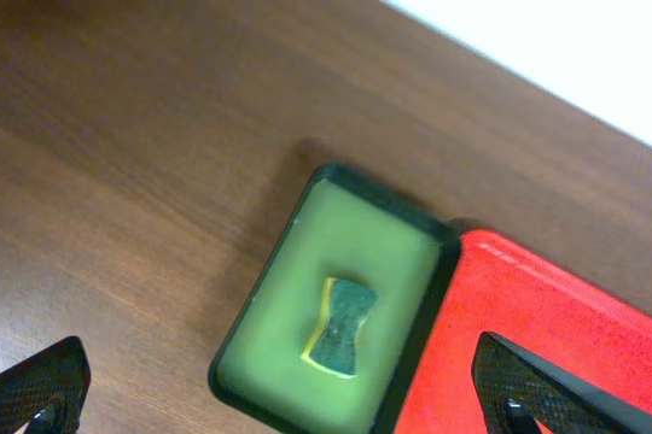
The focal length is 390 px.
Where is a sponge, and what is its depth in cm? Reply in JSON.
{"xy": [329, 353], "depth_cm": 39.5}
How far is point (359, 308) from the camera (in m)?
0.411
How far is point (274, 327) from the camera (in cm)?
41.8
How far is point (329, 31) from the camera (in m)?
0.532
